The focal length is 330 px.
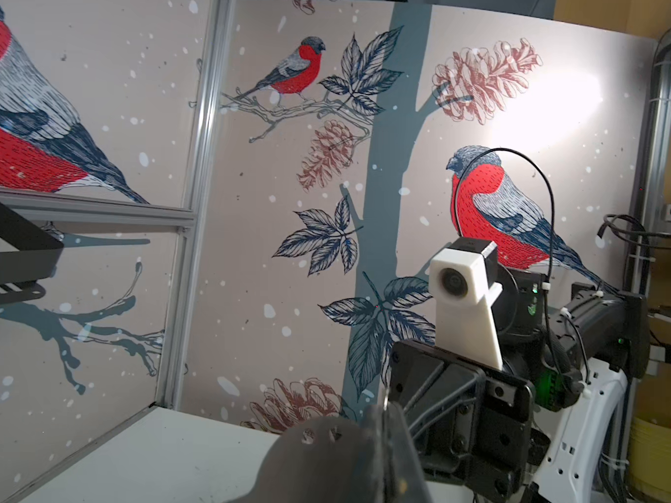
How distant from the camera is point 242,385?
86.8 centimetres

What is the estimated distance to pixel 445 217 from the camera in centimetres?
71.5

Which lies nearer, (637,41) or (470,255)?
(470,255)

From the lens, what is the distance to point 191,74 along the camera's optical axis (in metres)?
0.799

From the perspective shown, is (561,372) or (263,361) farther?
(263,361)

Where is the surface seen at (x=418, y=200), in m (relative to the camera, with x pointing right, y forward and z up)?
(0.190, 0.725, 0.110)

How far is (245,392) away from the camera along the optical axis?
86.8 centimetres

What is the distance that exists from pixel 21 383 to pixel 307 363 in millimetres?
477

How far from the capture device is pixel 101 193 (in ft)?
2.168

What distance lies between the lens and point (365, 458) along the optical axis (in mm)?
75

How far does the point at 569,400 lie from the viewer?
289 mm

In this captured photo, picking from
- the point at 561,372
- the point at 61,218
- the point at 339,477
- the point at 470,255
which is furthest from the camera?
the point at 61,218

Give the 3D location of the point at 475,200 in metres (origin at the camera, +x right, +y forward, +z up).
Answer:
(0.314, 0.698, 0.106)

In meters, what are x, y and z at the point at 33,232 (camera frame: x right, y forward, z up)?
(-0.355, 0.450, 0.024)

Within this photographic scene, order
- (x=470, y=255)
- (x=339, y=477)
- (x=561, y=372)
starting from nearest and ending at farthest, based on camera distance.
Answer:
(x=339, y=477) < (x=470, y=255) < (x=561, y=372)

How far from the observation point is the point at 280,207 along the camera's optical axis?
811 mm

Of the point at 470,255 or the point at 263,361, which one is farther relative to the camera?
the point at 263,361

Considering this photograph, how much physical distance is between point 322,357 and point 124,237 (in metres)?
0.472

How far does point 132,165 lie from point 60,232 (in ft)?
0.549

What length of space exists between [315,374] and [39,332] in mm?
496

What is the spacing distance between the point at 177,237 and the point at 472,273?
0.802 meters

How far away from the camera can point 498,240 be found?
2.282 ft

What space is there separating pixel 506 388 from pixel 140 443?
74.5 cm
